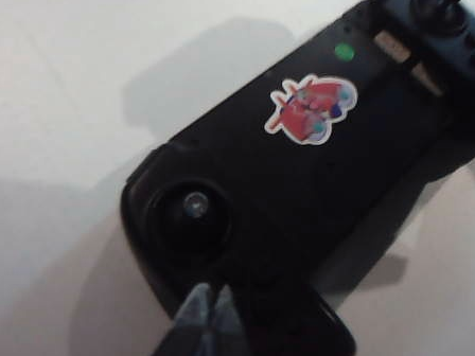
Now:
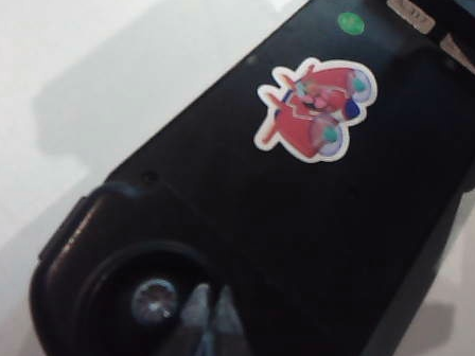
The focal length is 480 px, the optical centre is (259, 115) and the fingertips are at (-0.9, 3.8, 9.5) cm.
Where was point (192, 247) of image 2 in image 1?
[217, 184]
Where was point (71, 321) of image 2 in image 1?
[144, 213]
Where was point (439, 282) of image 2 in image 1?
[399, 242]
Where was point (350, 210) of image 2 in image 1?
[325, 177]
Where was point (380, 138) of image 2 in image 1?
[355, 132]
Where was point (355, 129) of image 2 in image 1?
[337, 125]
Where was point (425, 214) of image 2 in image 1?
[379, 185]
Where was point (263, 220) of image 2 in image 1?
[264, 177]
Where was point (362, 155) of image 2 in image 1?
[339, 142]
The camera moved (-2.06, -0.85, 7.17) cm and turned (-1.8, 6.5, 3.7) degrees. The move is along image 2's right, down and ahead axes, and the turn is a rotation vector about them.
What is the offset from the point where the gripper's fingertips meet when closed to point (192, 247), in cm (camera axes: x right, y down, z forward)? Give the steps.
In image 1: (217, 184)
Lens distortion: small
With the camera's turn undone = (217, 184) rotated by (1.8, -6.5, -3.7) degrees = (166, 174)
Parallax in y = 174 - 247 = -73 px
Pixels from centre = 174 - 115 = 59 px
Depth = (focal length * move down - pixels from centre * move ahead) / parallax = (480 * (-0.85) - 59 * 7.17) / (-73) = (-408 - 423.03) / (-73) = -831.03 / (-73) = 11.4 cm
Right of the camera = (x - centre x) * depth / focal length = (192 - 259) * 11.4 / 480 = -1.6 cm
Down from the camera = (y - centre y) * depth / focal length = (247 - 115) * 11.4 / 480 = 3.1 cm
From the fingertips = (right, down, depth) - fingertips = (-1.6, 3.1, 11.4) - (-0.9, 3.8, 9.5) = (-0.7, -0.7, 1.9) cm
Between the fingers? no
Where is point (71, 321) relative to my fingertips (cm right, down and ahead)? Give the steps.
In image 1: (144, 213)
Lens distortion: small
With the camera's turn undone = (144, 213) rotated by (1.8, -6.5, -3.7) degrees = (92, 210)
Parallax in y = 210 - 321 = -111 px
Pixels from centre = 210 - 115 = 95 px
Depth = (focal length * move down - pixels from centre * move ahead) / parallax = (480 * (-0.85) - 95 * 7.17) / (-111) = (-408 - 681.15) / (-111) = -1089.15 / (-111) = 9.8 cm
Right of the camera = (x - centre x) * depth / focal length = (71 - 259) * 9.8 / 480 = -3.8 cm
Down from the camera = (y - centre y) * depth / focal length = (321 - 115) * 9.8 / 480 = 4.2 cm
From the fingertips = (right, down, depth) - fingertips = (-3.8, 4.2, 9.8) - (-0.9, 3.8, 9.5) = (-2.9, 0.4, 0.3) cm
Between the fingers? maybe
